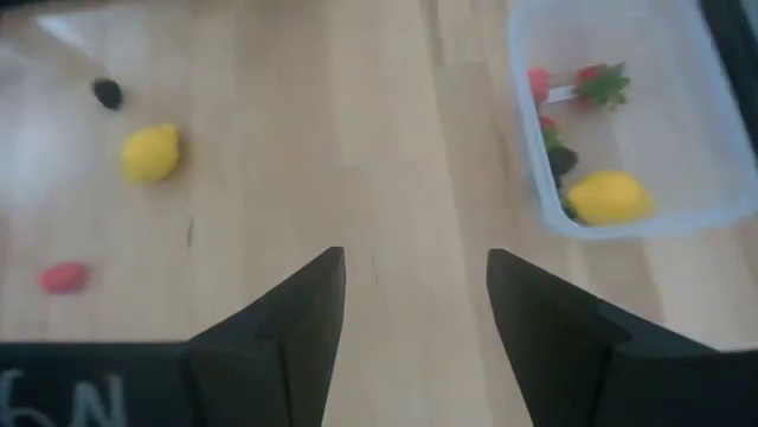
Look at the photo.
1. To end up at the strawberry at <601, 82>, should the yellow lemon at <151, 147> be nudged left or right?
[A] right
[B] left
[A]
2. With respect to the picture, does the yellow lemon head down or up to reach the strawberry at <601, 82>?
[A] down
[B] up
[B]
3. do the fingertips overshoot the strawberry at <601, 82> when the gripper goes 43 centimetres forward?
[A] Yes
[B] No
[A]
